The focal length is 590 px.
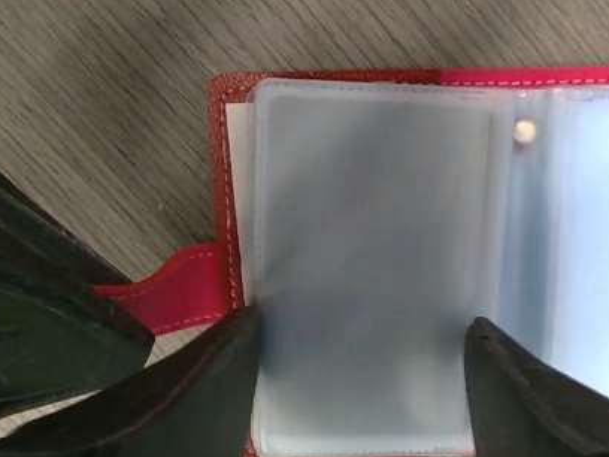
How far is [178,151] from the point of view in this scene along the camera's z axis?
15.5 cm

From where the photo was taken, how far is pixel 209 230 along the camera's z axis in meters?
0.157

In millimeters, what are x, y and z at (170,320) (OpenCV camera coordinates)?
(-30, 21, 138)

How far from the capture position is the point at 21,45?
0.512ft

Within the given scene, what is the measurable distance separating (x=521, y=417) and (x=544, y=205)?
0.213ft

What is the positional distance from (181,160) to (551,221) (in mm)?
95

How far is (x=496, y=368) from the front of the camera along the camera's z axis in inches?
4.23

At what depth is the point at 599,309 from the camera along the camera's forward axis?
0.138m

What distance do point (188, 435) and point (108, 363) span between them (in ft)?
0.125

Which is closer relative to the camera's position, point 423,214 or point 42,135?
point 423,214

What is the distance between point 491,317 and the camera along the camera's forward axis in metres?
0.139

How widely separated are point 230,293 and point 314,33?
6.7 centimetres

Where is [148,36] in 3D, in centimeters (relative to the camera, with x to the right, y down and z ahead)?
(-3.8, -4.8, 15.2)

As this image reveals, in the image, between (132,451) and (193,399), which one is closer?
(132,451)

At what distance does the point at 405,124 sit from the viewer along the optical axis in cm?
13.3

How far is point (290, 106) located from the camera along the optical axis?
13.2cm

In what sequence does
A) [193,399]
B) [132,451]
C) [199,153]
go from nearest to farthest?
[132,451] < [193,399] < [199,153]

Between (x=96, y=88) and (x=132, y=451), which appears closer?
(x=132, y=451)

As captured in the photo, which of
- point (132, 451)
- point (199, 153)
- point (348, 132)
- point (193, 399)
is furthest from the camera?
point (199, 153)

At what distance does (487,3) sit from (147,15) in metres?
0.084

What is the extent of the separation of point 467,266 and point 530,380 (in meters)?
0.045

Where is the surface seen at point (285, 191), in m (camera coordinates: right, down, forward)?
(-0.004, -0.008, 0.135)

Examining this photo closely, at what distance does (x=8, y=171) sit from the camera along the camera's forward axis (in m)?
0.160
